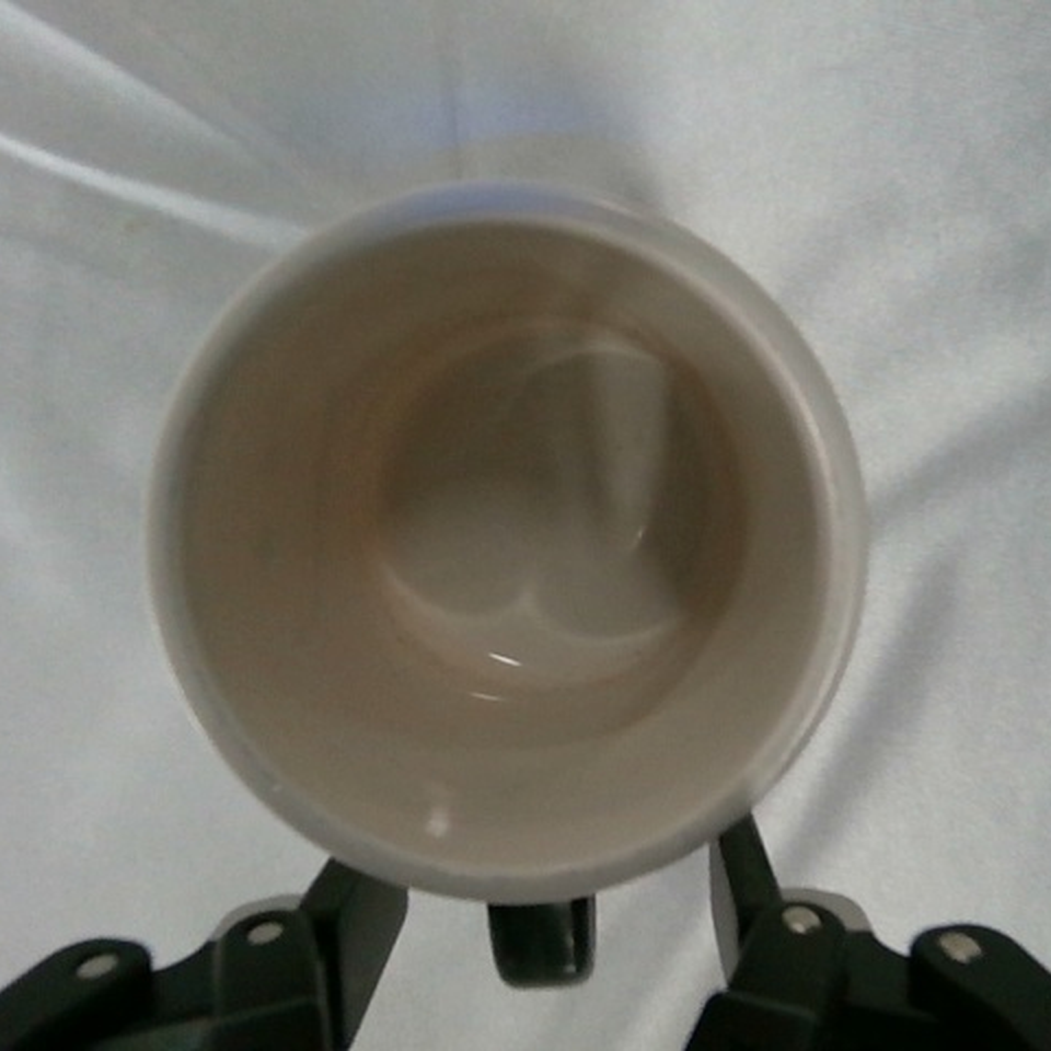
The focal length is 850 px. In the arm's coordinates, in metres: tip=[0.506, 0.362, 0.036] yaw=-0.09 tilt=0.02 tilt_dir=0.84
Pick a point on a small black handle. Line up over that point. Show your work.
Small black handle: at (544, 938)
Where the gripper would land: (556, 837)
Gap right in the picture ≈ 0.000 m
Gap up in the picture ≈ 0.006 m (measured in the arm's xy plane; from this camera angle, the point appears below the landing spot)
Picture right, in the arm's axes = (cos(yaw), sin(yaw)) = (cos(-0.09), sin(-0.09)) = (0.996, -0.090)
Picture up, in the arm's axes = (-sin(yaw), cos(yaw)) = (0.090, 0.996)
Move = gap right × picture right + gap up × picture up = 0.000 × (0.996, -0.090) + 0.006 × (0.090, 0.996) = (0.001, 0.006) m
Target = tip + move = (0.506, 0.362) + (0.001, 0.006) = (0.507, 0.368) m
Length of the move = √(0.001² + 0.006²) = 0.006 m
Lined up to begin with (within 0.02 m)? 0.006 < 0.02, so yes
